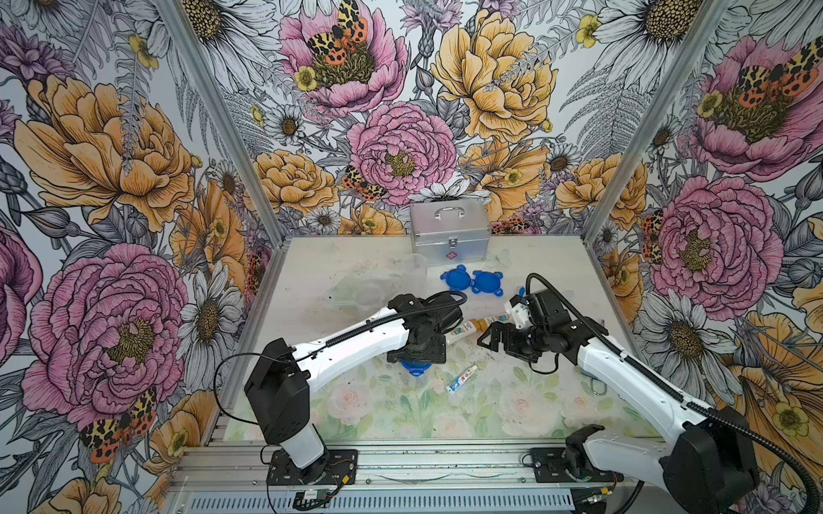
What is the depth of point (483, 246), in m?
1.098
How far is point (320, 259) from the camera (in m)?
1.183
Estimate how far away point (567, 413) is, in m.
0.833
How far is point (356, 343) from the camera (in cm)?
49.6
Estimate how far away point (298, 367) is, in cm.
44.5
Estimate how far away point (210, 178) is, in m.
0.875
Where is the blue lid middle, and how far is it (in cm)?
(485, 281), 110.2 cm
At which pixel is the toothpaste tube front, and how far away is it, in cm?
(454, 384), 87.2 cm
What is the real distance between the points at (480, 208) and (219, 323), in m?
0.875
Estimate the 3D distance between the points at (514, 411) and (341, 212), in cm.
85.6
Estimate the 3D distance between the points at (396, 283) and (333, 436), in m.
0.482
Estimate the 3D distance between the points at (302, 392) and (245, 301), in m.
0.761
